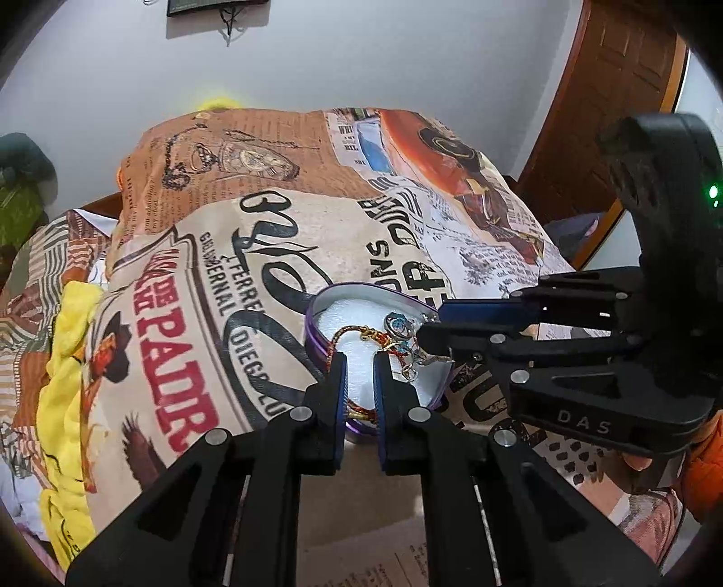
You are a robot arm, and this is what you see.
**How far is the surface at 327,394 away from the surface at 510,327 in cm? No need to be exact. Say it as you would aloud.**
nine centimetres

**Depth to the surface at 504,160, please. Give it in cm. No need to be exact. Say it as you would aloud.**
one hundred eighty centimetres

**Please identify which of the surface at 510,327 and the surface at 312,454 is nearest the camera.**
the surface at 312,454

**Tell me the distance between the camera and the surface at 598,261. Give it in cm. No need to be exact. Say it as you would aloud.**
ninety-five centimetres

